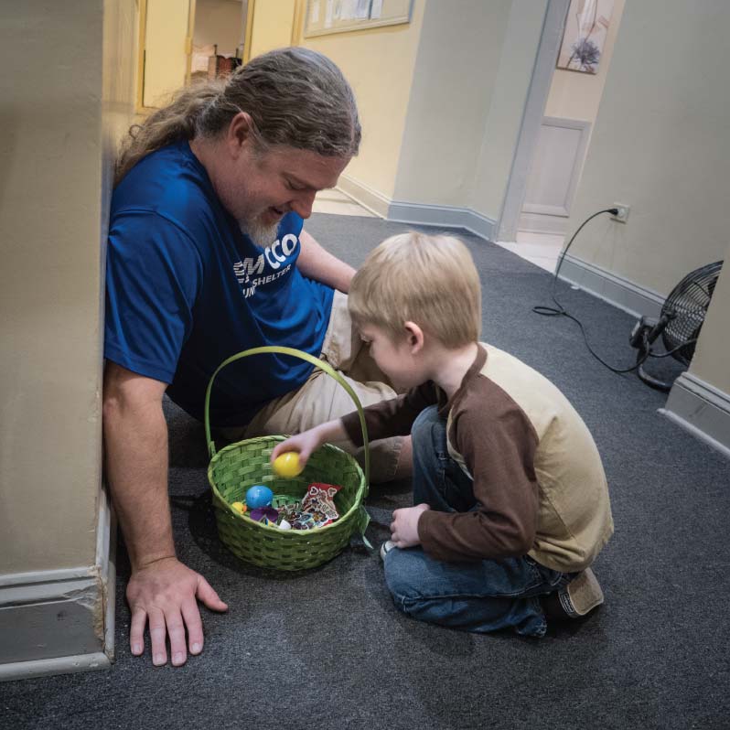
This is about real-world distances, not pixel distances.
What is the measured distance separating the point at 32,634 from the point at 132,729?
0.57ft

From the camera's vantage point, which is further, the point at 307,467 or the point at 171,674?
the point at 307,467

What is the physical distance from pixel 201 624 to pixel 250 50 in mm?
6564

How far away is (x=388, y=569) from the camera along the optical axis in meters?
1.08

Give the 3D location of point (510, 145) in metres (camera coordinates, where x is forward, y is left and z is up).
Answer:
(3.83, -0.84, 1.26)

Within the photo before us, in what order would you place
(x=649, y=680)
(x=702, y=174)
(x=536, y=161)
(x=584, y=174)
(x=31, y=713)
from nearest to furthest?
(x=31, y=713), (x=649, y=680), (x=702, y=174), (x=584, y=174), (x=536, y=161)

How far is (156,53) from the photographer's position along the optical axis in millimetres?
6133

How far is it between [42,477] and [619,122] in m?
3.01

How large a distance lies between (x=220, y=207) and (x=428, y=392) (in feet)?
1.54

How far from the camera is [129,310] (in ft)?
2.93

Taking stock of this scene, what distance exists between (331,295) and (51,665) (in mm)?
949

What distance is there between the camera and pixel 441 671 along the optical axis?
0.97 m

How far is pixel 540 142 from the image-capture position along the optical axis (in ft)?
15.1

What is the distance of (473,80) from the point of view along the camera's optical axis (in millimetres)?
3996

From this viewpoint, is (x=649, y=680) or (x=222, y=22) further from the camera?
(x=222, y=22)

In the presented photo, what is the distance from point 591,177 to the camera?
321 centimetres

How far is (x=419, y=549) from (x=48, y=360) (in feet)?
2.08

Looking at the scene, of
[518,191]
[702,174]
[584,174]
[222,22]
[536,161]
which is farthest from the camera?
[222,22]

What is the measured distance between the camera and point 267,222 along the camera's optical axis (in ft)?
3.61

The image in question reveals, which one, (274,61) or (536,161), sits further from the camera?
(536,161)

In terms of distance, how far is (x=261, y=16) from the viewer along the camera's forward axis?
6.32 m

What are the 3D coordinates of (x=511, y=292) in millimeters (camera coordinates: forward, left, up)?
(2975, -657, 325)

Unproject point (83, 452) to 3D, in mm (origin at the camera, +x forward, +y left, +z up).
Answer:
(779, 330, -102)
